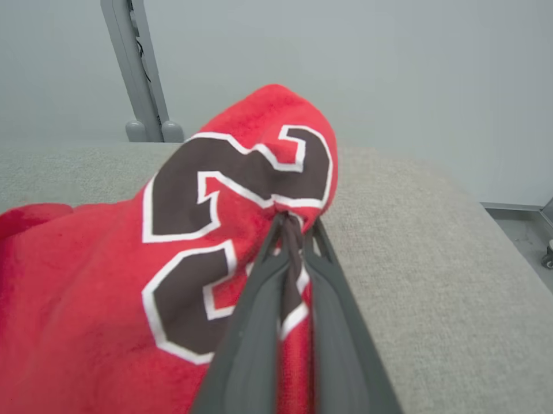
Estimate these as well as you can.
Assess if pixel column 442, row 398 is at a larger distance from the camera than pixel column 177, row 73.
No.
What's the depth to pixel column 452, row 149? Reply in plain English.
It's about 23.6 in away.
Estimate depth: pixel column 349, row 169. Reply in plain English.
Around 11.4 in.
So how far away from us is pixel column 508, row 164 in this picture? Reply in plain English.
Depth: 24.3 in.
